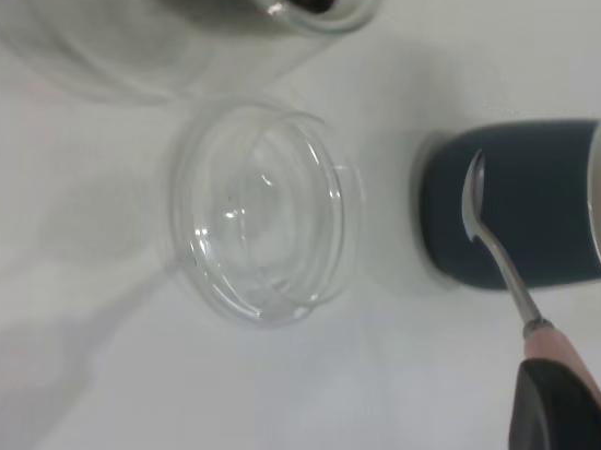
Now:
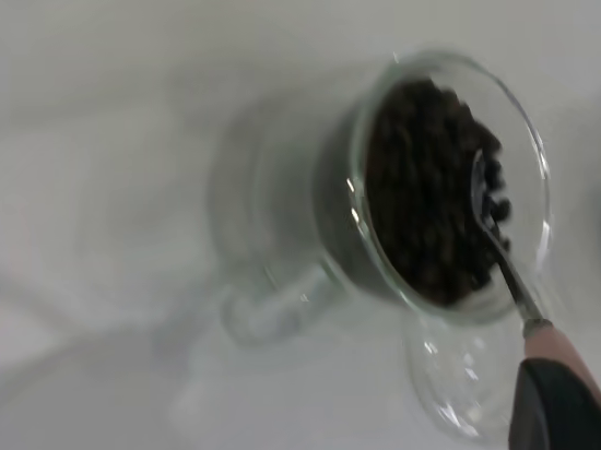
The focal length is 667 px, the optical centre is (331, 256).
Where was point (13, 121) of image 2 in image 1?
out of view
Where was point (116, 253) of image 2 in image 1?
out of view
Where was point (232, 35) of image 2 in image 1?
out of view
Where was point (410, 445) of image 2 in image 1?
[167, 300]
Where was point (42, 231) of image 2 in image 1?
out of view
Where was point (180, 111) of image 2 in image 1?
out of view
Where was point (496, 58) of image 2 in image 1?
out of view
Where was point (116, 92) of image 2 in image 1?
out of view
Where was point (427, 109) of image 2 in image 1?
out of view
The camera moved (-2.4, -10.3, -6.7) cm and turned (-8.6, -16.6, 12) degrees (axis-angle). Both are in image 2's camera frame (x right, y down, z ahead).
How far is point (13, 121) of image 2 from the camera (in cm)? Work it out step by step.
In image 1: out of view, so can't triangulate
Estimated depth ≈ 22.4 cm
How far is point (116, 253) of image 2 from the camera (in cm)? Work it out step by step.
In image 1: out of view, so can't triangulate
Estimated depth ≈ 24.0 cm
